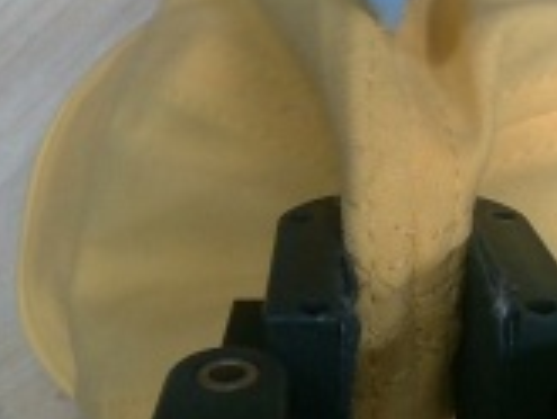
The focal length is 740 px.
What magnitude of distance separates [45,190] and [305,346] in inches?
6.85

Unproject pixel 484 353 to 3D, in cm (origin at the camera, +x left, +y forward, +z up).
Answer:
(-2.3, 8.0, -1.6)

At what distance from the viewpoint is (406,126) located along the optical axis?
9.0 cm

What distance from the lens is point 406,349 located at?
89 mm

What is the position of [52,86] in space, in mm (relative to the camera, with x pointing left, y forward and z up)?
(71, 237, 39)

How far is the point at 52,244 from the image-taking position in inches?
9.00

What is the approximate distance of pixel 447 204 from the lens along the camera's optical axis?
0.297 feet

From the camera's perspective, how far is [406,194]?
8.8 cm

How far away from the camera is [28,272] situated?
0.235m

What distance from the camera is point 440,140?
0.092m

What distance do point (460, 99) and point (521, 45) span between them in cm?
2.9

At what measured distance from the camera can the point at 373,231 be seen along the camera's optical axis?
0.285 ft

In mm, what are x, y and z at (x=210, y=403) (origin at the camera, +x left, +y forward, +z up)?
(6, 70, -18)

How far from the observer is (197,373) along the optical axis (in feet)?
0.245
